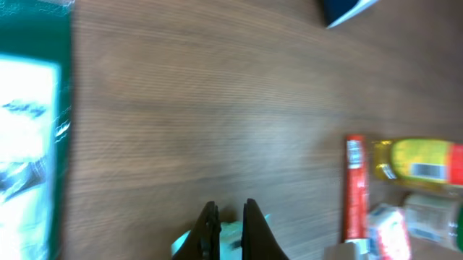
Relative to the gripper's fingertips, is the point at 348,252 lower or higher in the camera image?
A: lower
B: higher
A
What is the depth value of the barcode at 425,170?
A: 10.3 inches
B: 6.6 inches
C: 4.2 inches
A
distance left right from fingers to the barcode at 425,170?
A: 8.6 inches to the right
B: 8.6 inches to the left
A
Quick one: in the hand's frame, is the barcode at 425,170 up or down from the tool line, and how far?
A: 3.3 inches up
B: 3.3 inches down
B
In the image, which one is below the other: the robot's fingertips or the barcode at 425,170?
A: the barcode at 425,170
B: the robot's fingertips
B
